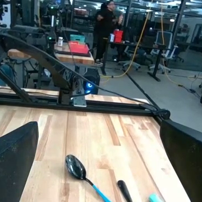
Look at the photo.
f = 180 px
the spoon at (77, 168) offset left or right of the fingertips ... left: 3.3 centimeters
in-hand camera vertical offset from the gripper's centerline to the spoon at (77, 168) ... down: 24.0 centimeters
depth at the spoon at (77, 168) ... 42.2 centimeters
